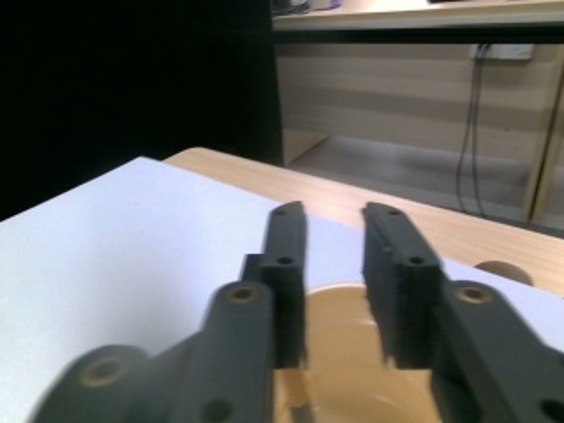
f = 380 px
Let me know the depth of the spot at (342, 349). (Unit: m) Tell me briefly. I'd say 0.20 m.
the spot at (332, 124) or the spot at (480, 81) nearer to camera
Tell me briefly. The spot at (480, 81) is closer to the camera.
Tell me which of the spot at (168, 258) and the spot at (448, 198) sits nearer to the lens. Tell me briefly. The spot at (168, 258).
What's the 3D distance the spot at (124, 372) to the spot at (342, 349), in m? Tell me briefly. roughly 0.16 m
How far back from the lens is the spot at (244, 62), in m? Tell me briefly. Maybe 1.35 m.
